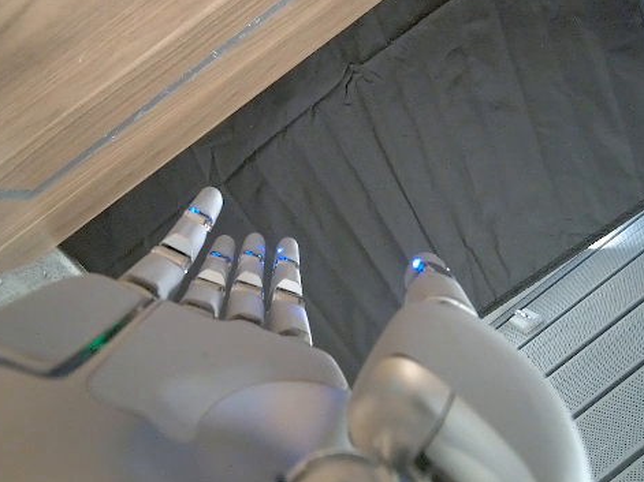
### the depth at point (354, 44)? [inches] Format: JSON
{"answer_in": 28.5}

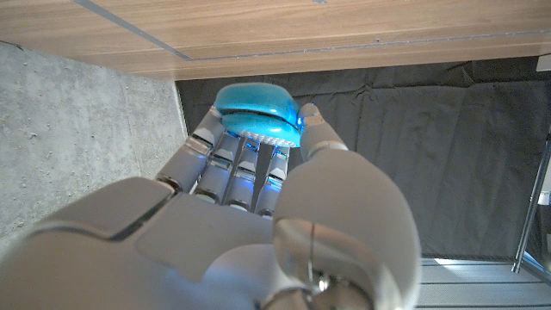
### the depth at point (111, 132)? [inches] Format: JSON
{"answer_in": 19.7}

